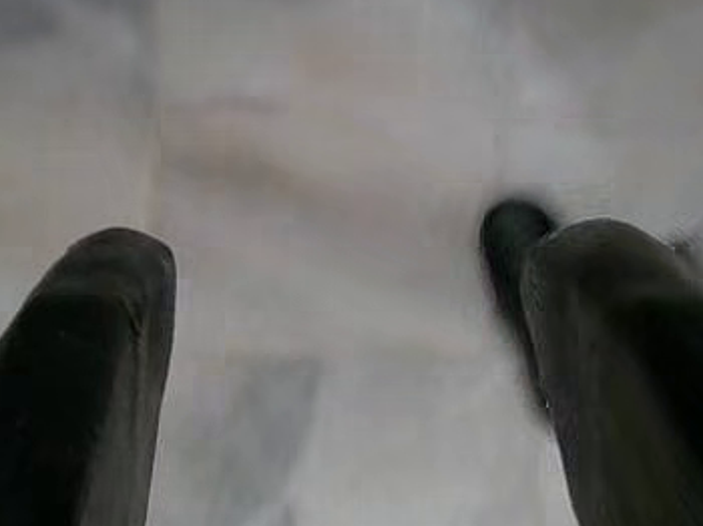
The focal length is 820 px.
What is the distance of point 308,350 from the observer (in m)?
0.67

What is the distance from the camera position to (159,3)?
25.31 inches

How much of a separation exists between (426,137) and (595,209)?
144 mm

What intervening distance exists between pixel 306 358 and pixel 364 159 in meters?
0.17

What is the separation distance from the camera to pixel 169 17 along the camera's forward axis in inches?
25.34

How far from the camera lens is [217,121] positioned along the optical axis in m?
0.65

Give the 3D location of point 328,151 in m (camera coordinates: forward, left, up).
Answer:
(0.651, 0.019, 0.089)

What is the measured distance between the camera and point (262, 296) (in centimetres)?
66.7

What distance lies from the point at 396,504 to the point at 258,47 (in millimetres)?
391

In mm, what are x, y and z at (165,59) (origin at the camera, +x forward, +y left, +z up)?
(648, 152, 166)

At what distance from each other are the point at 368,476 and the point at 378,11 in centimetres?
37.8

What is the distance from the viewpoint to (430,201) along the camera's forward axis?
0.65 m

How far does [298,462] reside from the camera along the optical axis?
683 mm

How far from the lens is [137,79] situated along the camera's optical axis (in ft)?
2.13

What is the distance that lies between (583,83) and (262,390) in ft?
1.17

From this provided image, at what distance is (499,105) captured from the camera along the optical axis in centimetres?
64.4

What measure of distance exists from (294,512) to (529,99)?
38.8cm

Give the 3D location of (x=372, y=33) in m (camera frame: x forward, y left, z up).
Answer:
(0.640, -0.017, 0.183)
